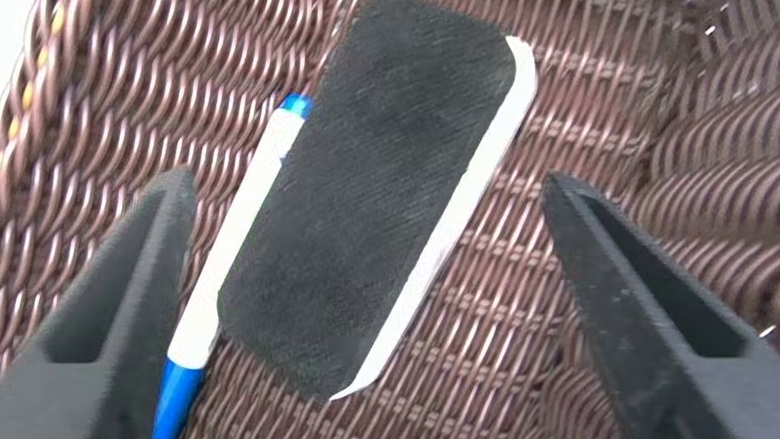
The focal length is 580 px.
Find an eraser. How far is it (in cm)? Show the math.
Pixel: (373, 191)
Endpoints: (281, 374), (465, 14)
Size in pixels = sqrt((465 - 281)^2 + (374 - 14)^2) = 404 px
True size: about 12.4 cm
Depth = focal length * true size / size in pixels = 580 * 12.4 / 404 = 17.8 cm
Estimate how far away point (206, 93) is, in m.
0.19
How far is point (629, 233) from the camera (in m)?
0.10
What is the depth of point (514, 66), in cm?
16.6
